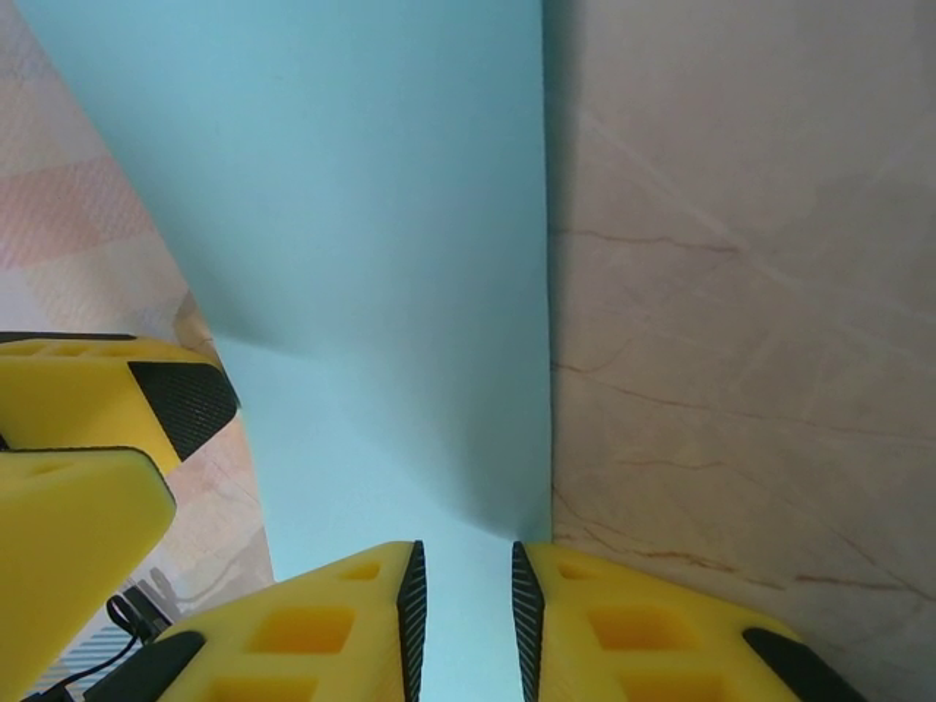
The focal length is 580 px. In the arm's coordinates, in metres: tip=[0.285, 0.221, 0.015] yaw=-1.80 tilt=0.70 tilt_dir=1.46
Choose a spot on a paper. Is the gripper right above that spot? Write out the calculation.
Paper: at (380, 220)
Going straight down, the gripper lands at: (493, 546)
Error right in the image ~ -0.019 m
Error up in the image ~ 0.053 m
Image right, in the arm's axes = (cos(yaw), sin(yaw)) = (cos(-1.80), sin(-1.80)) = (-0.227, -0.974)
Image up, in the arm's axes = (-sin(yaw), cos(yaw)) = (0.974, -0.227)
Move = error right * image right + error up * image up = -0.019 * (-0.227, -0.974) + 0.053 * (0.974, -0.227) = (0.056, 0.006) m
New position = tip + move = (0.285, 0.221) + (0.056, 0.006) = (0.341, 0.227) m
Distance to move = sqrt(0.056**2 + 0.006**2) = 0.056 m
Lined up (within 0.02 m)? 0.056 >= 0.02, so no
